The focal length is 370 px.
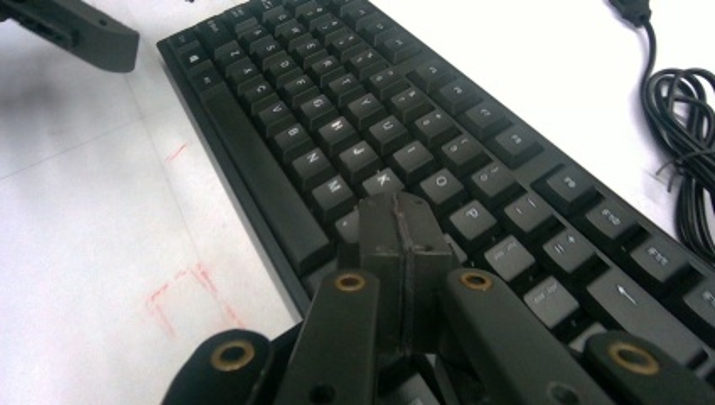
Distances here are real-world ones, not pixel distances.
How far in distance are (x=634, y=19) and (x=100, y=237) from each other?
1.068ft

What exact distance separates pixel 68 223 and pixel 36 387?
0.074m

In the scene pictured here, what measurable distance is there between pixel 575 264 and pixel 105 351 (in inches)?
7.16

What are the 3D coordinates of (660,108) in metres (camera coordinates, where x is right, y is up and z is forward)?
(0.151, 0.046, 0.182)

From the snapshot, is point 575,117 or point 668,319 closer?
point 668,319

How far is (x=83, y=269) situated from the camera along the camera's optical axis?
16.5 centimetres

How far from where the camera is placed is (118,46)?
142 millimetres

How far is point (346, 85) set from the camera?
18.5cm

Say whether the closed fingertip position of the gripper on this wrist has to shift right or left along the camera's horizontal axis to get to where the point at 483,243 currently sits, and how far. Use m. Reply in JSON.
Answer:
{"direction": "right", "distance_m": 0.038}

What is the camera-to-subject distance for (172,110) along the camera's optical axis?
8.52 inches

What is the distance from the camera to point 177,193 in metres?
0.184

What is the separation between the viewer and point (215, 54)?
0.212 metres

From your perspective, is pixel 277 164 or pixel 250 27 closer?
pixel 277 164

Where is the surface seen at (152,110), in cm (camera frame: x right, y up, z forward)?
(-12.2, 5.4, 21.7)

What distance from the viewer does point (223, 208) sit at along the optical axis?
0.177 meters

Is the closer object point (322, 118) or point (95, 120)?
point (322, 118)

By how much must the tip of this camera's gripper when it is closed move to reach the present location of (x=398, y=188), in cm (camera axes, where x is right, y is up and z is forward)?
(0.8, 1.2, 3.9)

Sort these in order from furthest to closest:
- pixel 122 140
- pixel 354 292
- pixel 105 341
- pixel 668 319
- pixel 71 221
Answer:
pixel 122 140
pixel 71 221
pixel 105 341
pixel 668 319
pixel 354 292

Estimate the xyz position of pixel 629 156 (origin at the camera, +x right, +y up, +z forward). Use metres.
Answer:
(0.133, 0.022, 0.177)

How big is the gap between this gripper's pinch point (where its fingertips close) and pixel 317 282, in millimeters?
34

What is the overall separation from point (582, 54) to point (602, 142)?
6.8 cm

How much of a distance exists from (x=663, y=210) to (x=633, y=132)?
4.6 centimetres

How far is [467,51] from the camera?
0.225 metres

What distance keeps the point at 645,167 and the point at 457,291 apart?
0.161m

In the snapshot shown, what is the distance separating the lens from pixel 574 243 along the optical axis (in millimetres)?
131

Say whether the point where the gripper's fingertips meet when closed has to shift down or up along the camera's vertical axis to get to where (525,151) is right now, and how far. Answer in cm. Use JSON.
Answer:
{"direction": "up", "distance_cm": 2.8}

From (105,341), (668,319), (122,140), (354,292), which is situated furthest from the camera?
(122,140)
